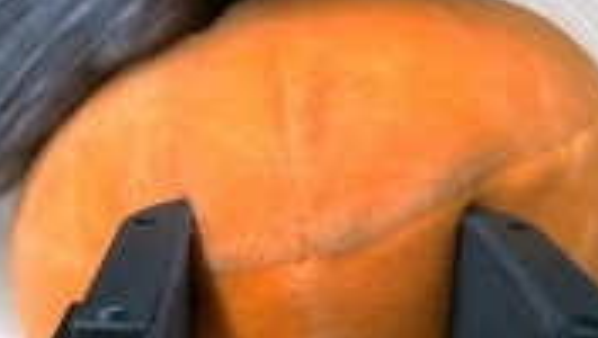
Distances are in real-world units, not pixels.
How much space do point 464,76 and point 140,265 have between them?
4.9 centimetres

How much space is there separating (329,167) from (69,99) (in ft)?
0.21

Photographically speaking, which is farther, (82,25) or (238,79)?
(82,25)

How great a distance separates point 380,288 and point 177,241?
0.03 metres

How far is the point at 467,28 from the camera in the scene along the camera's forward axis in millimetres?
103

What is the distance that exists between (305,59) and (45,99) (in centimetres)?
5.8

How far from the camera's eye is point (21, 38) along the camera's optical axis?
0.13 m

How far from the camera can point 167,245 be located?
0.268 feet

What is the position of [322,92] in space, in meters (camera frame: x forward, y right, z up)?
(0.094, 0.003, 0.010)

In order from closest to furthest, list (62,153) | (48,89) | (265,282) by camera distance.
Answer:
(265,282) < (62,153) < (48,89)

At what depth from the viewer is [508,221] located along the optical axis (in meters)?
0.09

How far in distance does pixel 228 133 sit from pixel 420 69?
0.03 metres

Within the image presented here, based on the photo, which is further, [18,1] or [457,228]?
[18,1]

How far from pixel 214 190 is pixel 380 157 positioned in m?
0.02

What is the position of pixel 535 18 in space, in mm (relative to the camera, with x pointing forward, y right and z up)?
(121, 37, 24)

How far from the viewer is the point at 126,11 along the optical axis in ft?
0.40

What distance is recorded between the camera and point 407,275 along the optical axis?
90 millimetres

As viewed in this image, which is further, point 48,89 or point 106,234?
point 48,89

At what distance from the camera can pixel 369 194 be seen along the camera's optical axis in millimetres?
90

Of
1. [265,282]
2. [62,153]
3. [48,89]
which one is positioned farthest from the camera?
[48,89]

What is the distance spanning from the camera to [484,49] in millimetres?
102

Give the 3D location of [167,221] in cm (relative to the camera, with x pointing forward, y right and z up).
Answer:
(8.8, -1.6, -0.6)

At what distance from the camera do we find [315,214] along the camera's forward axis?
0.09m
